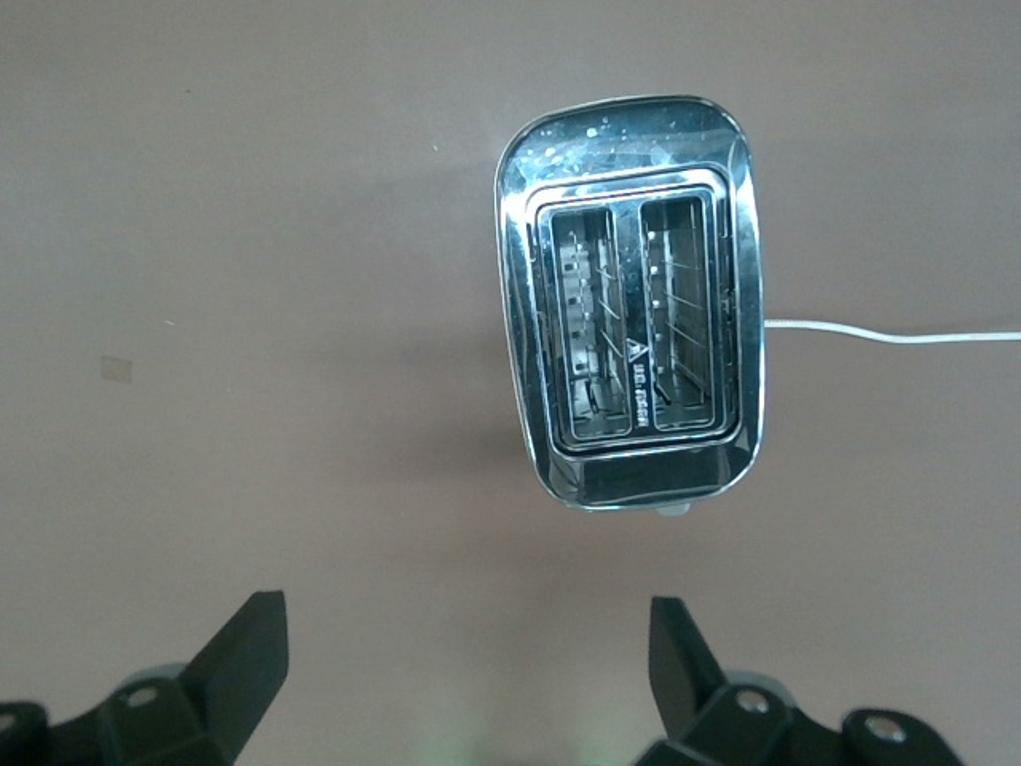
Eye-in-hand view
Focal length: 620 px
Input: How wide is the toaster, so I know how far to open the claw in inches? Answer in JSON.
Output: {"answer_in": 6.0}
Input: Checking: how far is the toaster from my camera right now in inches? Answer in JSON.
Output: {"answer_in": 14.7}
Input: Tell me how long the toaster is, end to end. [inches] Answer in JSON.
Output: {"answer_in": 9.8}
